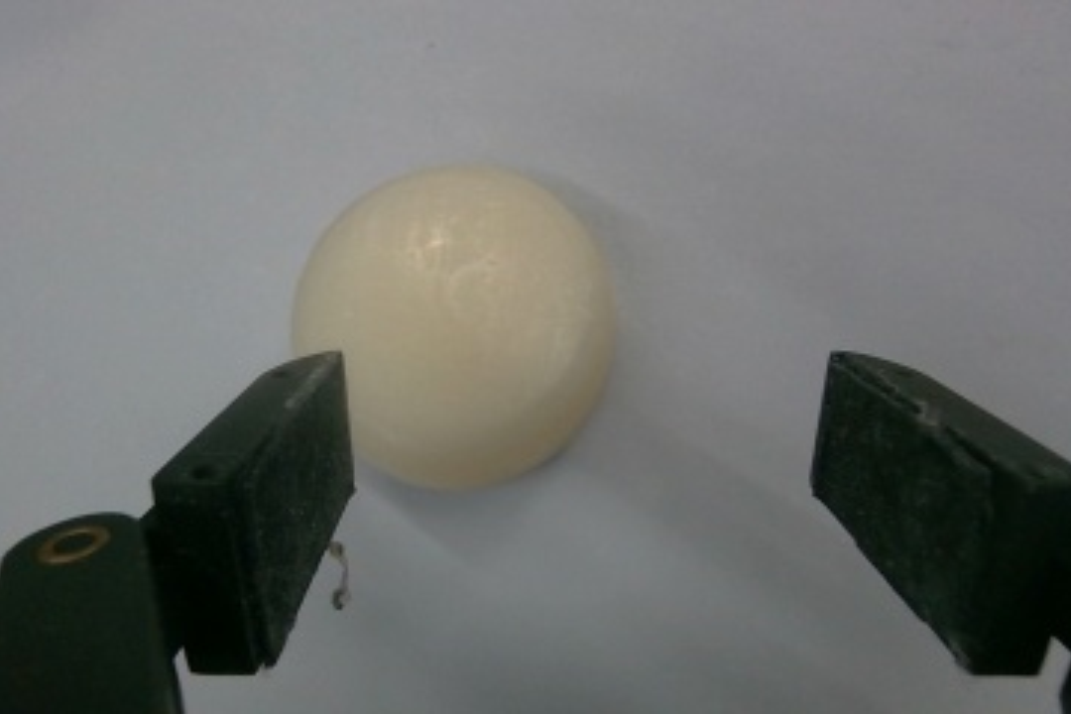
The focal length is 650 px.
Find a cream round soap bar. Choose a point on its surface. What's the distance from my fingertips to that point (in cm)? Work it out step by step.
Where the fingertips would meet: at (582, 394), depth: about 11.2 cm
Cream round soap bar: at (456, 287), depth: about 12.3 cm
Ahead = object depth - fingertip depth = 12.3 - 11.2 = 1.1 cm
Right of the fingertips: about -2.3 cm
Down from the fingertips: about -2.0 cm
Total distance = sqrt(ahead^2 + right^2 + down^2) = sqrt(1.1^2 + (-2.3)^2 + (-2.0)^2) = 3.2 cm
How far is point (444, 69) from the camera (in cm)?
18.1
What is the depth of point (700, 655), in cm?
12.9
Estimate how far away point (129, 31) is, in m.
0.207
